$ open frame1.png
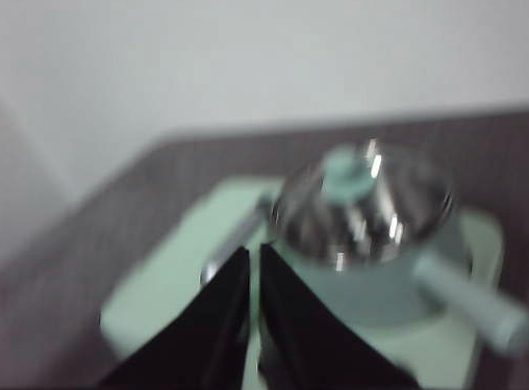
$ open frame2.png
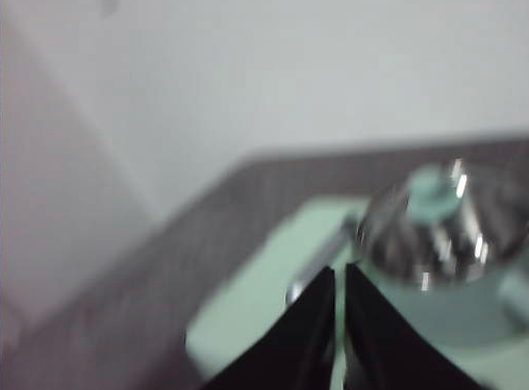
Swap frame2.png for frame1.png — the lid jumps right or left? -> Left
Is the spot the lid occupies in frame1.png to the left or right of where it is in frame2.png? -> Left
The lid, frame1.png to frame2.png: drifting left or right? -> Right
